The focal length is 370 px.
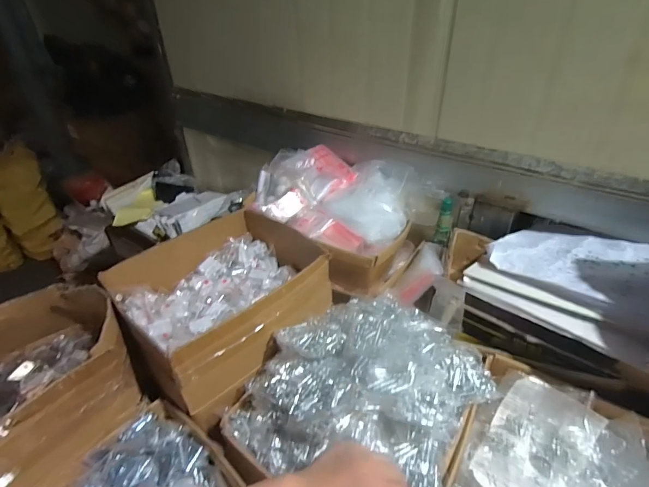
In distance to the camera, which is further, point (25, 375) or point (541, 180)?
point (541, 180)

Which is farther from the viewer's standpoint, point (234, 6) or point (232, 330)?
point (234, 6)

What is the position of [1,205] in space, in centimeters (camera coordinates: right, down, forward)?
(-168.5, -19.8, 193.0)

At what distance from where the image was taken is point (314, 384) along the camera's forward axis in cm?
47.2

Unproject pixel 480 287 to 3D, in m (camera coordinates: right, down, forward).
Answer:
(0.267, 0.075, 0.632)

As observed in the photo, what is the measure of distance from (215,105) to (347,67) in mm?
527

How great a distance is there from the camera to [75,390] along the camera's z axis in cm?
45.9

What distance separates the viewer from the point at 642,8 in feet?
1.634

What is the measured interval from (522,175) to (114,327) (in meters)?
0.730

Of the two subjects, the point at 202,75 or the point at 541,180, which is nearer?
the point at 541,180

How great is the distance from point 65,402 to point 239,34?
2.981 feet

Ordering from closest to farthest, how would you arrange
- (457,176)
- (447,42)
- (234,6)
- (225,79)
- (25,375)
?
(25,375)
(447,42)
(457,176)
(234,6)
(225,79)

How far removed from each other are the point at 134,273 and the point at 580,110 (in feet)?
2.600

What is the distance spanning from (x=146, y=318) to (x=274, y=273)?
237 millimetres

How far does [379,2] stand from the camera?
708mm

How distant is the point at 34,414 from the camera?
42.8cm

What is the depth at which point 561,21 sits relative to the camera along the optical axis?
55.9cm

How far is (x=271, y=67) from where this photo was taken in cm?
94.1

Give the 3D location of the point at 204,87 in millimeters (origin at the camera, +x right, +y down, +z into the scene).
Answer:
(-368, -476, 1129)

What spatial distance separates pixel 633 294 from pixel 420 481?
40.7cm

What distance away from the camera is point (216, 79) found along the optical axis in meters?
1.094

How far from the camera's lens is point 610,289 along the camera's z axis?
0.543 meters

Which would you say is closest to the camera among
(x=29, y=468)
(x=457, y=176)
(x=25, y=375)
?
(x=29, y=468)
